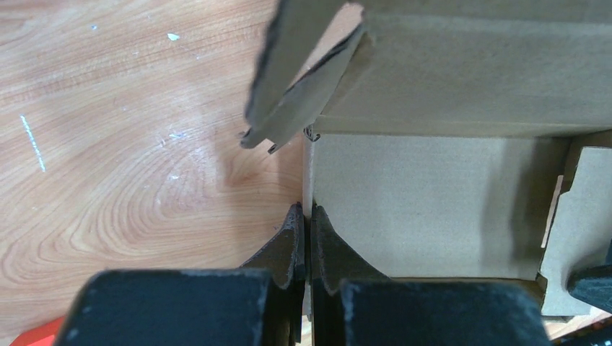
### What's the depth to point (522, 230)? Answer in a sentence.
Measured from the camera, point (522, 230) is 16.3 cm away.

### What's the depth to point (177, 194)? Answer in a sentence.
Measured from the camera, point (177, 194) is 14.0 cm away.

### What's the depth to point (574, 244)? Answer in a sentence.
Measured from the camera, point (574, 244) is 13.7 cm away.

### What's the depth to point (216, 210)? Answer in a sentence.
Measured from the camera, point (216, 210) is 14.6 cm away.

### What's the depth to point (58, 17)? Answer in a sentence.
Measured from the camera, point (58, 17) is 11.6 cm away.

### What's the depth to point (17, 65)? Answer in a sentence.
Measured from the camera, point (17, 65) is 11.8 cm away.

